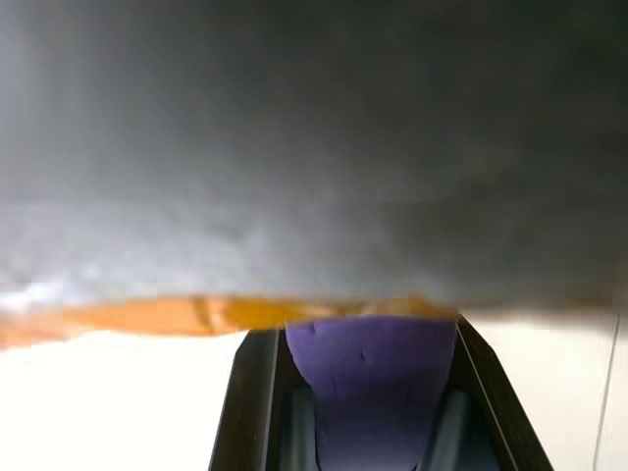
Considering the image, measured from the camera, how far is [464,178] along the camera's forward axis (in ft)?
0.212

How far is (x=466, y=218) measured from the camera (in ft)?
0.217

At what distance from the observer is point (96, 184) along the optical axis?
74 mm

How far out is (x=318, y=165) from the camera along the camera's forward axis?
0.214 ft

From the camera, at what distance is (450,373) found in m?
0.065

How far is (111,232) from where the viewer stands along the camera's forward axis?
0.078 m

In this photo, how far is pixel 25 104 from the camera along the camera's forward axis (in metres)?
0.070

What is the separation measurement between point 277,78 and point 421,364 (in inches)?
2.05

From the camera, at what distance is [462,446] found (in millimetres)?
61

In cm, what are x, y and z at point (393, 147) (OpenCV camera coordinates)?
(1.3, -1.5, 6.4)

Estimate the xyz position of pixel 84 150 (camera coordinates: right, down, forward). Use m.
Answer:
(-0.043, -0.016, 0.072)

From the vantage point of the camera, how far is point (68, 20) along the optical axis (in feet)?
0.208

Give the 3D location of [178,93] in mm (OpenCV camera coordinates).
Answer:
(-23, -24, 65)

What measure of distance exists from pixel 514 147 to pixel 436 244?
0.067ft

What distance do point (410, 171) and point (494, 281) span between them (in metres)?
0.026

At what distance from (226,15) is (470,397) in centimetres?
7.3
